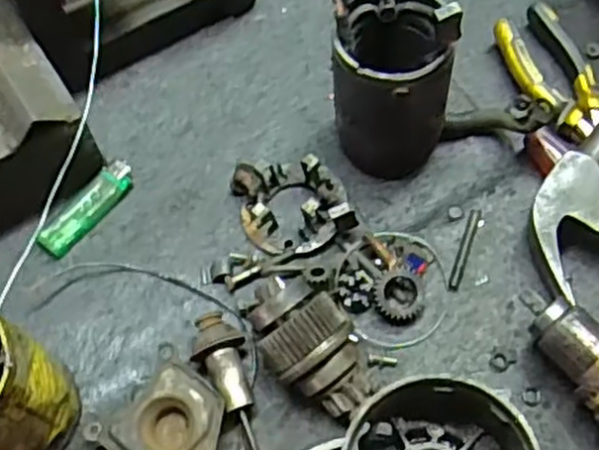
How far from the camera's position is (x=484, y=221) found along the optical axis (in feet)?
1.70

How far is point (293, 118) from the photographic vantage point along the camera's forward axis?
0.56m

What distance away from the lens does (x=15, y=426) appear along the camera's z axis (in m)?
0.39

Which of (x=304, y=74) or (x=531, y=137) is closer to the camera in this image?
(x=531, y=137)

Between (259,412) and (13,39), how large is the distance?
0.950 ft

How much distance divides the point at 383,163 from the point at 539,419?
0.20 meters

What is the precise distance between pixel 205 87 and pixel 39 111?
144 millimetres

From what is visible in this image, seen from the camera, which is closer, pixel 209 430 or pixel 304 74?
pixel 209 430

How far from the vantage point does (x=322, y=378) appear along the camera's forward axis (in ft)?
1.44

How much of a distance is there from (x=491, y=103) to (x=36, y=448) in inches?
15.30

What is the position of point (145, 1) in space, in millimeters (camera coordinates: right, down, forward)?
(-113, -164, 559)

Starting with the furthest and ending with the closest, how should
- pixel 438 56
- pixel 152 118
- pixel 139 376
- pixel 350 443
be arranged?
pixel 152 118
pixel 139 376
pixel 438 56
pixel 350 443

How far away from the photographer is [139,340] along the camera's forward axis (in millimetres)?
489

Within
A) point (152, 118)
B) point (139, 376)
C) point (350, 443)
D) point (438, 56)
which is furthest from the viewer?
point (152, 118)

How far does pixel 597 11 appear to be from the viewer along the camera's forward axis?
58.7 cm

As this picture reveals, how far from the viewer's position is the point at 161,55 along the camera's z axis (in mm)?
591

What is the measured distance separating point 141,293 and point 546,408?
0.887 feet

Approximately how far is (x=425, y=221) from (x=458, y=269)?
0.04 meters

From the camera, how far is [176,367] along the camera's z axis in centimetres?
45.6

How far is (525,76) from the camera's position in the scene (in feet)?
1.78

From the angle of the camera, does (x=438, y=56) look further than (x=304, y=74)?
No

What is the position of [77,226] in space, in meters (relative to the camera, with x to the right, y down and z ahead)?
(-0.152, 0.001, 0.521)

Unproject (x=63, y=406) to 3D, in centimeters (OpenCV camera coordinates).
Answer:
(-13.9, 10.7, 44.6)
